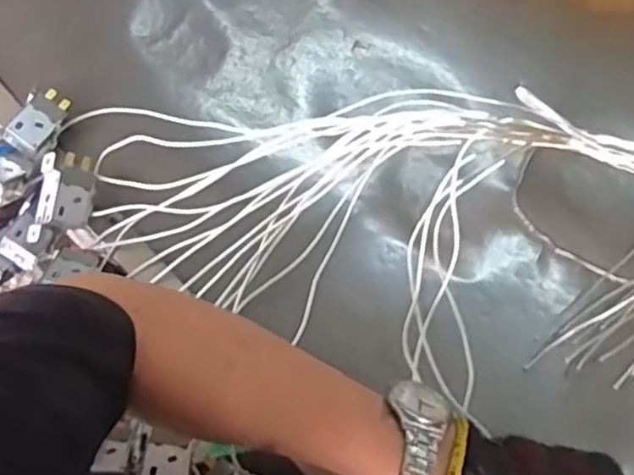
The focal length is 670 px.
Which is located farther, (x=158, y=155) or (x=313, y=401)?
(x=158, y=155)

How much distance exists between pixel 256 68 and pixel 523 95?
0.234 metres

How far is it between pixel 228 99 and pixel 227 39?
0.063 metres

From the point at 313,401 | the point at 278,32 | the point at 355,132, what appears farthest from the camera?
the point at 278,32

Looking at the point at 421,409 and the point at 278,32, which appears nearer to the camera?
the point at 421,409

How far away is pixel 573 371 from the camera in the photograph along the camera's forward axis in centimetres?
51.8

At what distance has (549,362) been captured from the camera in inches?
20.40

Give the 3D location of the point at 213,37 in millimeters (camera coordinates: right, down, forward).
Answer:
(-96, -186, 600)

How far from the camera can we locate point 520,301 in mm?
527

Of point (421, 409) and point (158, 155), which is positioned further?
point (158, 155)

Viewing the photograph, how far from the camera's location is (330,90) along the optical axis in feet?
1.928

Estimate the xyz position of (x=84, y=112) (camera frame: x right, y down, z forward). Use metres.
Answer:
(-0.199, -0.107, 0.554)

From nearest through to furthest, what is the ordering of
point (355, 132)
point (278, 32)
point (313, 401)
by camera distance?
1. point (313, 401)
2. point (355, 132)
3. point (278, 32)

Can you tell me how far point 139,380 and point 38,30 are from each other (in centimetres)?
39.1

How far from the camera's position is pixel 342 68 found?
0.593 metres

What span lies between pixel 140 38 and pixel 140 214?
0.596ft

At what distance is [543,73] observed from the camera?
1.916 ft

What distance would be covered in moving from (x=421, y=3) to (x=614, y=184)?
0.233 m

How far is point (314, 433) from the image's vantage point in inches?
15.35

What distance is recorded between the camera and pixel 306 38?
60.3 cm

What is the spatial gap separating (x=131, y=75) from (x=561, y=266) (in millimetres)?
390

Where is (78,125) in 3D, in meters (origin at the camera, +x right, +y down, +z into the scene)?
(-0.200, -0.094, 0.544)

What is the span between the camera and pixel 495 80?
0.581m
